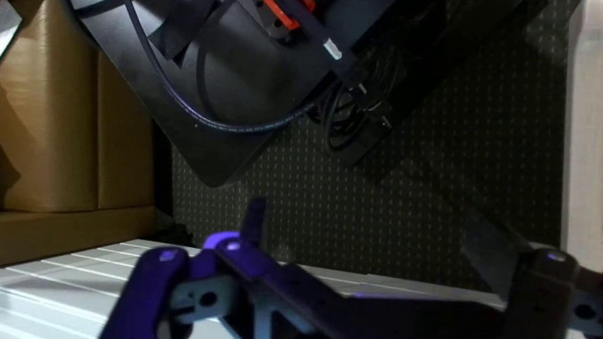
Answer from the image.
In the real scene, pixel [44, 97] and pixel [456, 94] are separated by 1073 millimetres, point to point.
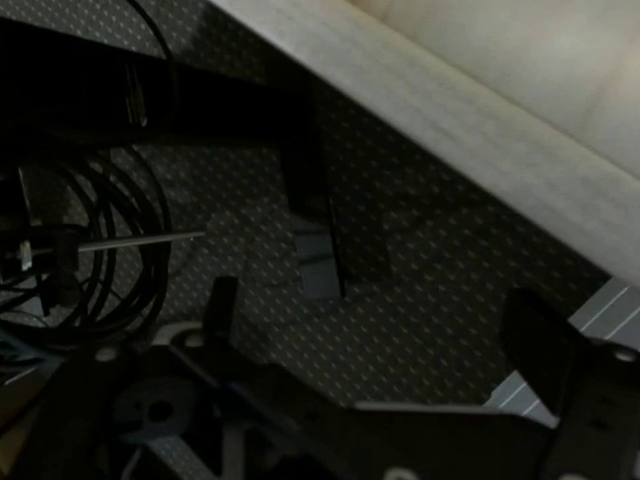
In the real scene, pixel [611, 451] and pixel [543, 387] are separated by 62 millimetres, point to point.
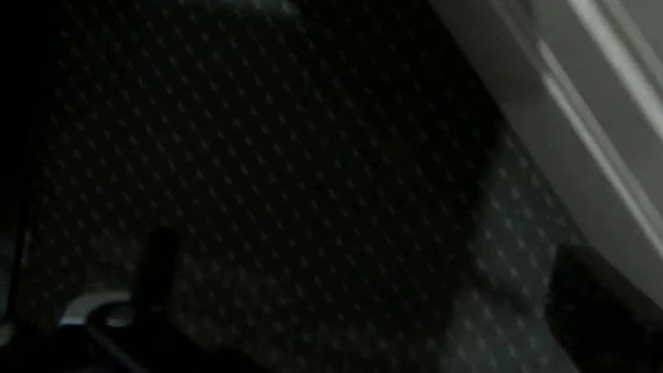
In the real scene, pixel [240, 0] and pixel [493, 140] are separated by 339 millimetres, point to point.
